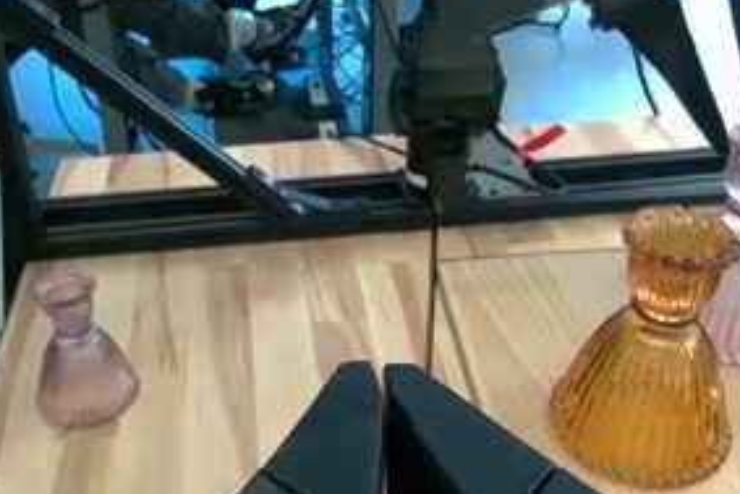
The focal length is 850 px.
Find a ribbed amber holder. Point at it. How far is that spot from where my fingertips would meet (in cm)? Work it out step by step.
Where the fingertips would meet: at (397, 408), depth ≈ 10.9 cm
Ribbed amber holder: at (641, 427), depth ≈ 32.0 cm
Ahead = object depth - fingertip depth = 32.0 - 10.9 = 21.1 cm
Right of the fingertips ≈ 11.3 cm
Down from the fingertips ≈ 4.3 cm
Distance = sqrt(ahead^2 + right^2 + down^2) = sqrt(21.1^2 + 11.3^2 + 4.3^2) = 24.3 cm
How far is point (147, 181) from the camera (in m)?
0.822
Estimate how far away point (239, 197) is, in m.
0.711
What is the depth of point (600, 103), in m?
2.921
